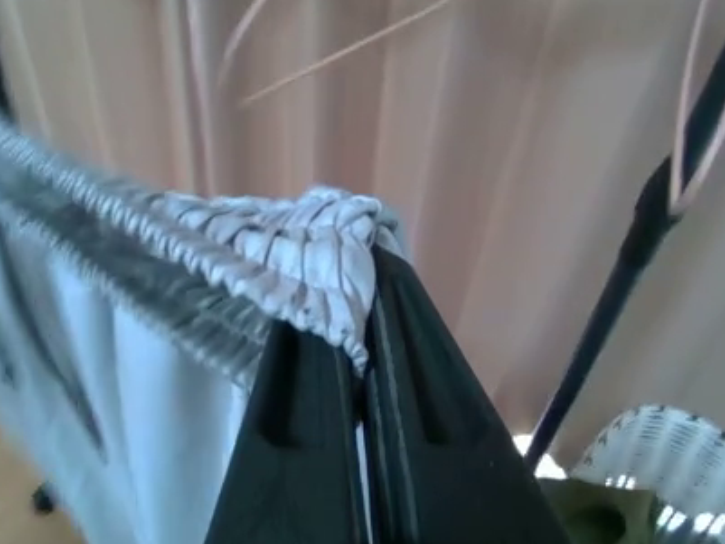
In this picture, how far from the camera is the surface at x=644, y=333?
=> 98.2 cm
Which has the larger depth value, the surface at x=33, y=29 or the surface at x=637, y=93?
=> the surface at x=33, y=29
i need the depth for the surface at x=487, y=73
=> 76.5 cm
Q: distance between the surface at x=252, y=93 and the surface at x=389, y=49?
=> 21.5 cm
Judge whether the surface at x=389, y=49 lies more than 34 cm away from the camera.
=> yes
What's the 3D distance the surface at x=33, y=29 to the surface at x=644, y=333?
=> 107.2 cm
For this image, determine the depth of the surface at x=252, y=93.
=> 85.9 cm
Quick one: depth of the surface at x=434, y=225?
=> 94.0 cm
